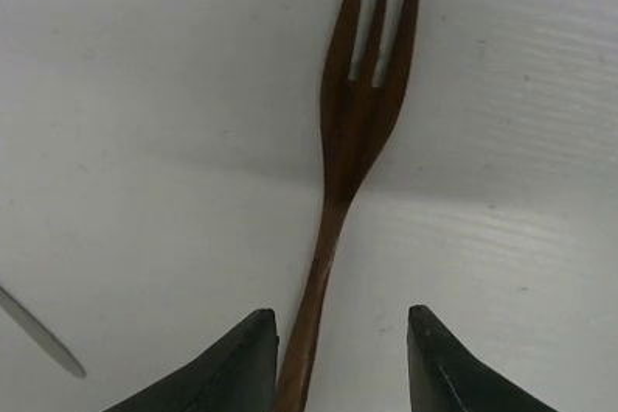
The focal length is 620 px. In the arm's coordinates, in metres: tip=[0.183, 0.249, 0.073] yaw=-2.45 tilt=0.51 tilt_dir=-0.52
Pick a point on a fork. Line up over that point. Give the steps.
Fork: at (353, 128)
Where the gripper would land: (377, 239)
Gap right in the image ≈ -0.006 m
Gap up in the image ≈ 0.037 m
Image right, in the arm's axes = (cos(yaw), sin(yaw)) = (cos(-2.45), sin(-2.45)) = (-0.770, -0.638)
Image up, in the arm's axes = (-sin(yaw), cos(yaw)) = (0.638, -0.770)
Move = gap right · image right + gap up · image up = -0.006 · (-0.770, -0.638) + 0.037 · (0.638, -0.770) = (0.028, -0.025) m
Target = tip + move = (0.183, 0.249) + (0.028, -0.025) = (0.211, 0.224) m
Length of the move = √(0.028² + (-0.025)²) = 0.038 m
Lined up before moving (within 0.02 m)? 0.038 ≥ 0.02, so no
